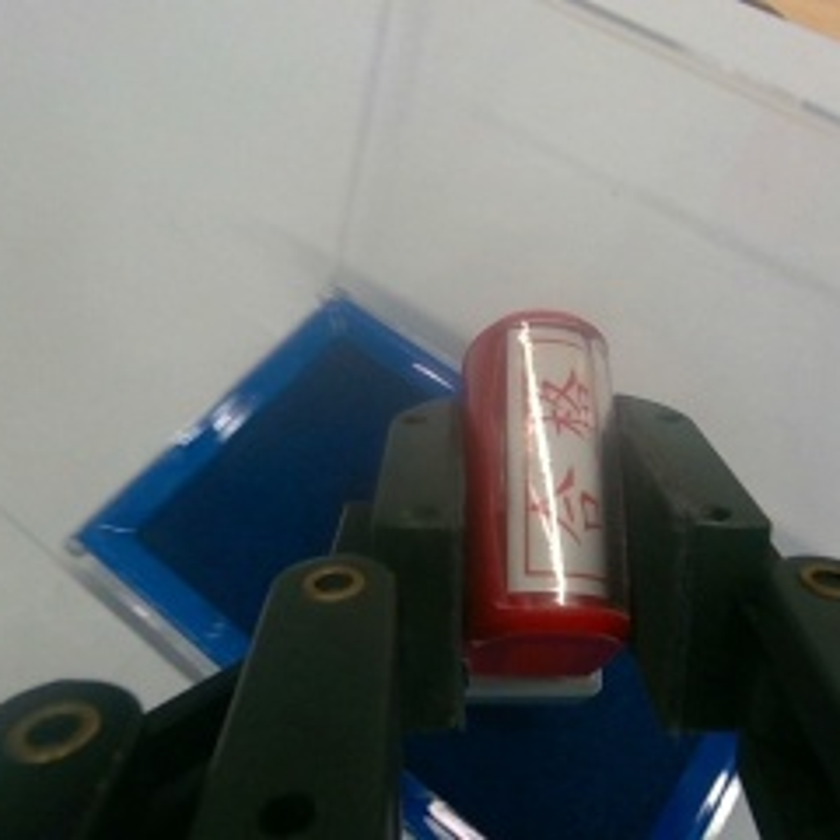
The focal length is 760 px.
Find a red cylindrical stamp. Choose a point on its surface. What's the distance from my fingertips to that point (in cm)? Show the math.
Where the fingertips would meet: at (527, 463), depth ~ 11.2 cm
Red cylindrical stamp: at (544, 540), depth ~ 8.8 cm
Forward = object depth - fingertip depth = 8.8 - 11.2 = -2.4 cm
Right of the fingertips ~ 0.0 cm
Down from the fingertips ~ 0.7 cm
Distance = sqrt(forward**2 + right**2 + down**2) = sqrt((-2.4)**2 + 0.0**2 + 0.7**2) = 2.5 cm
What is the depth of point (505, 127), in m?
0.249
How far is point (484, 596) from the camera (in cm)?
8.6
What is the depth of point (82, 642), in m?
0.163
